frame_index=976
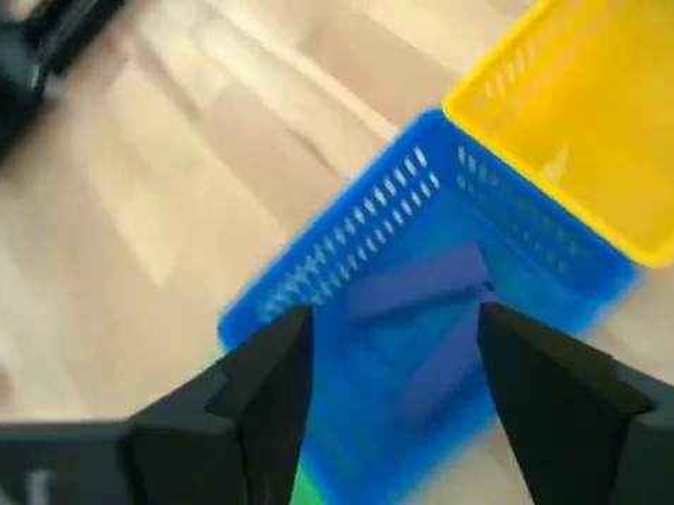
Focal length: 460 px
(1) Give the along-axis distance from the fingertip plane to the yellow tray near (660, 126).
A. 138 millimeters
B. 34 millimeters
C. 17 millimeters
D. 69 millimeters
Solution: A
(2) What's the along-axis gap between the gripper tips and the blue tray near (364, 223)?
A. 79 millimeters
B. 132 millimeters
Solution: B
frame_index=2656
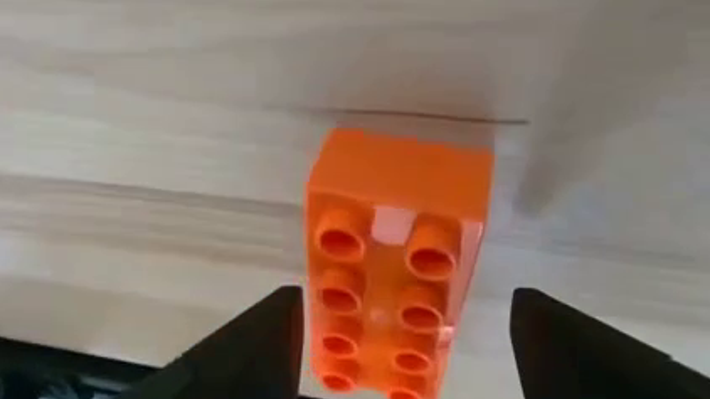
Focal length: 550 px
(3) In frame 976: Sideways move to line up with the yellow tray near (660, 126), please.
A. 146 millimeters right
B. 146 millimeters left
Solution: A
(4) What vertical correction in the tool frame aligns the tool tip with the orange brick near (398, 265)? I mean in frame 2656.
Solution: 12 millimeters up.
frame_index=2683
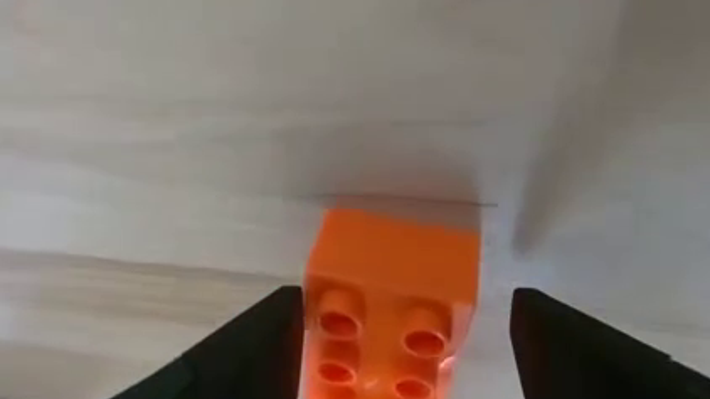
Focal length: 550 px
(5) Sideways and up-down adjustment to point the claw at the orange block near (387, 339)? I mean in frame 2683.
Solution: 6 millimeters left, then 3 millimeters down.
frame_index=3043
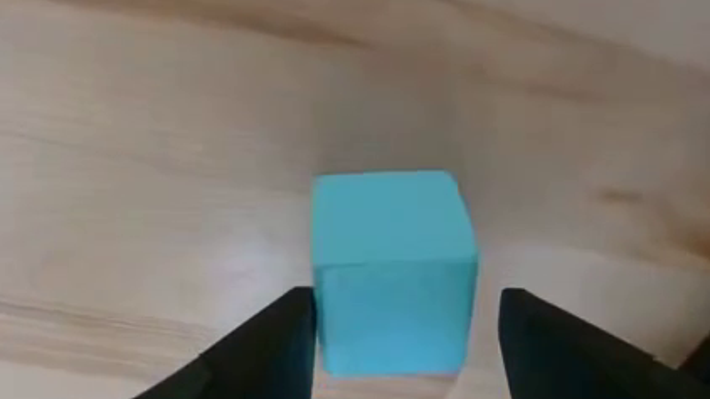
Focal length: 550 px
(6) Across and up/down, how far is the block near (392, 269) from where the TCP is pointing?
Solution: 5 millimeters left, then 14 millimeters up.
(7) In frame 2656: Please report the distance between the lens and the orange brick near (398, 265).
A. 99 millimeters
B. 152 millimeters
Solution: A
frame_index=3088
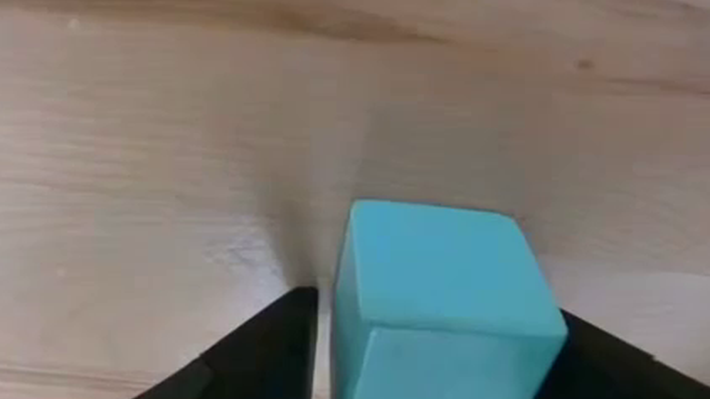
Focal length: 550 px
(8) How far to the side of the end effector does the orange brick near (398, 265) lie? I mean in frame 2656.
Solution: 4 millimeters left.
